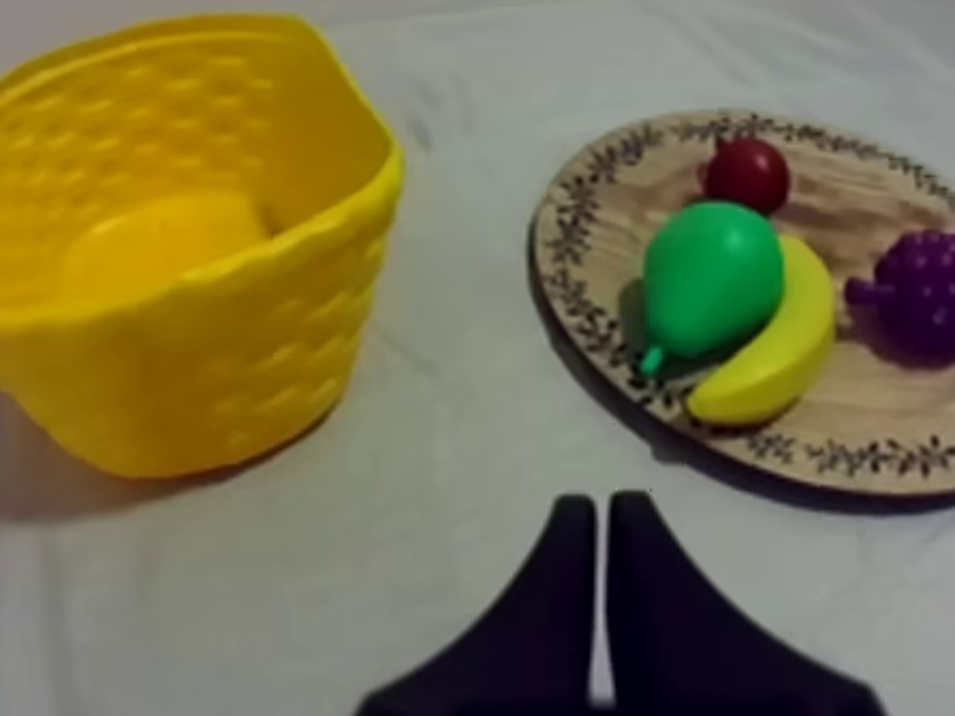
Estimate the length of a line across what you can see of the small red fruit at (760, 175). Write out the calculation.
Real span: about 4.7 cm
Endpoints: (710, 162), (789, 183)
Apparent span = sqrt((789 - 710)^2 + (183 - 162)^2) = 82 px
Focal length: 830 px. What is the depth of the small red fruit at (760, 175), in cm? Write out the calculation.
Depth = focal length * real span / apparent span = 830 * 4.7 / 82 = 47.6 cm
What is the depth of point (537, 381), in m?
0.381
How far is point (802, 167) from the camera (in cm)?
53.3
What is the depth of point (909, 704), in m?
0.281
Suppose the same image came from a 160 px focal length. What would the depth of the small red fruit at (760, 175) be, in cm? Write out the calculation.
Depth = focal length * real span / apparent span = 160 * 4.7 / 82 = 9.2 cm
